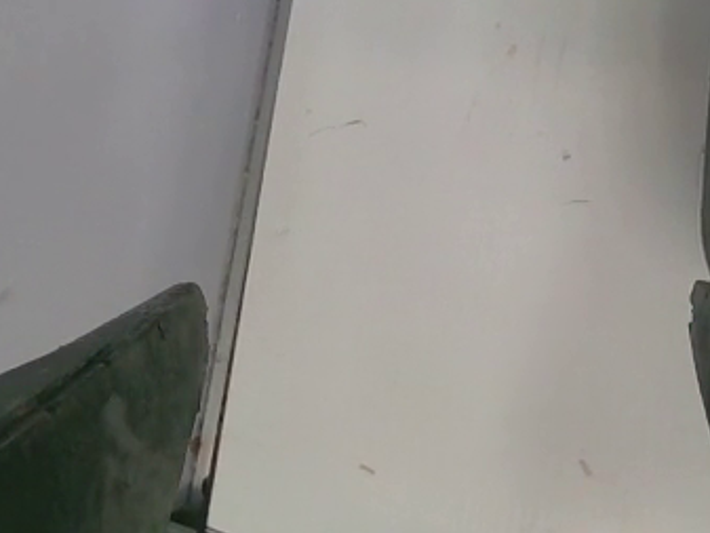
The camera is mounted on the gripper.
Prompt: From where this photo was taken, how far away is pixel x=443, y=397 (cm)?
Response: 39.2 cm

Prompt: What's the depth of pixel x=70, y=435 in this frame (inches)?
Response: 4.1 in

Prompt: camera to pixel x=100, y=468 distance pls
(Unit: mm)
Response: 111 mm

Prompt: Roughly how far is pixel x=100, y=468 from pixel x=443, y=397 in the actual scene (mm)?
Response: 292 mm

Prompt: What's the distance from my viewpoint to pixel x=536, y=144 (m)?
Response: 0.373 m

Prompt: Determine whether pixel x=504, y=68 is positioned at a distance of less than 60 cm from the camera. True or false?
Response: True

